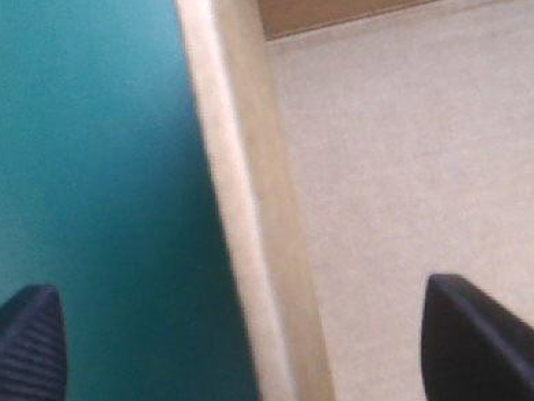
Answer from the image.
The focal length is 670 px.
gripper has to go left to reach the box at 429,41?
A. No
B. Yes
A
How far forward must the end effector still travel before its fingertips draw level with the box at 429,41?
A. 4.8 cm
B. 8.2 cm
B
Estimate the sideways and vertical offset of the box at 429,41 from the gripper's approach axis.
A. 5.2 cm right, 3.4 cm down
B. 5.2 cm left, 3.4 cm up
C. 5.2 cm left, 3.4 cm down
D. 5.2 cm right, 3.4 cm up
D
